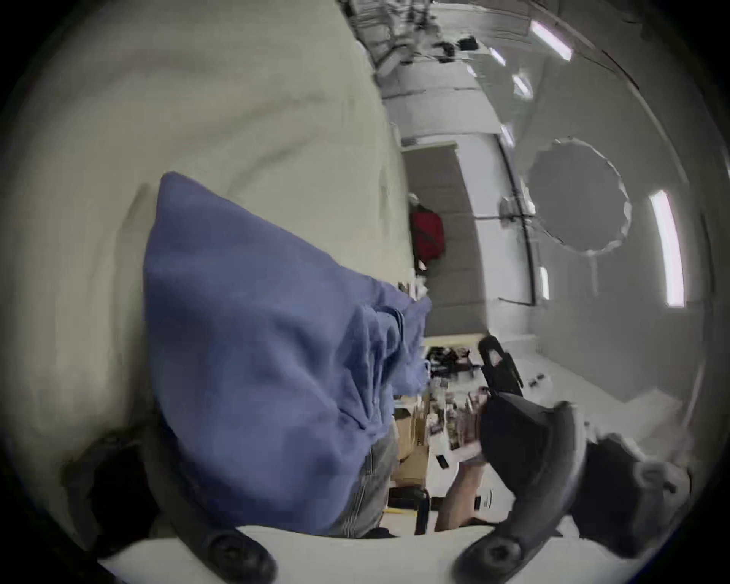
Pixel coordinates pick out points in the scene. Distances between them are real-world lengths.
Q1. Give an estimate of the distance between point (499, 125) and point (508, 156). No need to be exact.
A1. That's roughly 5294mm.

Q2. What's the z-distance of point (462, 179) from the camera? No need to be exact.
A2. It's roughly 1035mm from the lens.

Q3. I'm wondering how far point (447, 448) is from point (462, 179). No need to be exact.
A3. They're about 1239mm apart.

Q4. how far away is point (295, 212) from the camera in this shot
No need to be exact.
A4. Estimated at 131mm.

